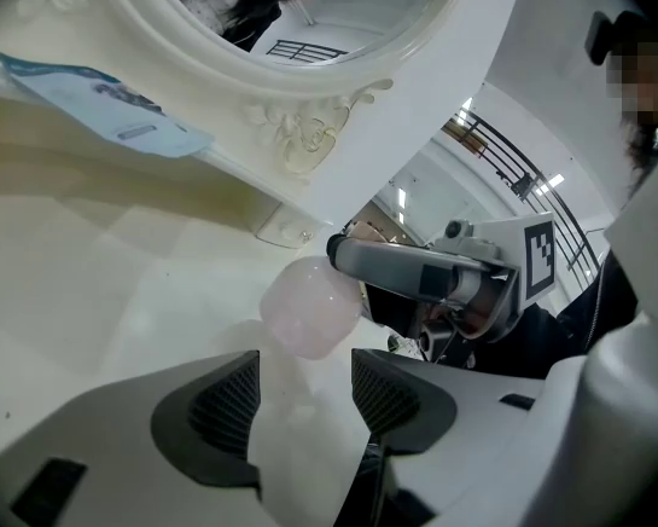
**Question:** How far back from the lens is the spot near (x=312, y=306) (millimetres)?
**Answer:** 114 mm.

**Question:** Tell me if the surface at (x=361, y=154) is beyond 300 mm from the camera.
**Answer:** Yes.

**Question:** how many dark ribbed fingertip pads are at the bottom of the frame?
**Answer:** There are two.

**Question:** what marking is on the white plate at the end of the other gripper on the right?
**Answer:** It has a black and white square fiducial-style marker.

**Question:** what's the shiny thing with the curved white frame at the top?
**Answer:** a mirror

